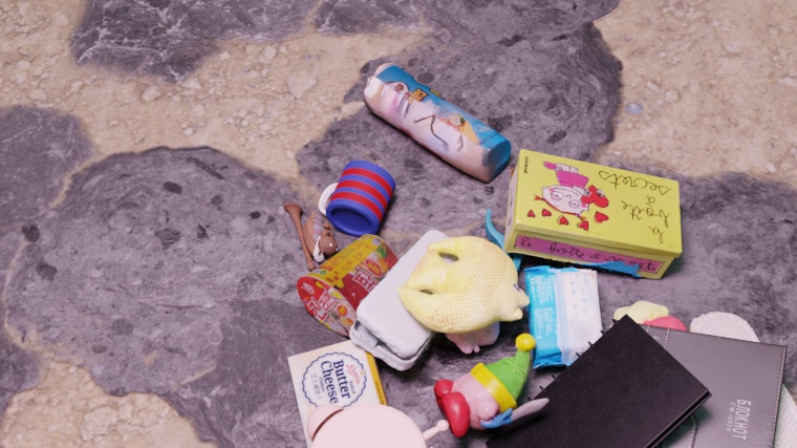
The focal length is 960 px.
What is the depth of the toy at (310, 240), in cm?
131.3
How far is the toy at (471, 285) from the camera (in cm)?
119.1
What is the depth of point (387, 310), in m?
1.192
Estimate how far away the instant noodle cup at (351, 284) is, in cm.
124.4
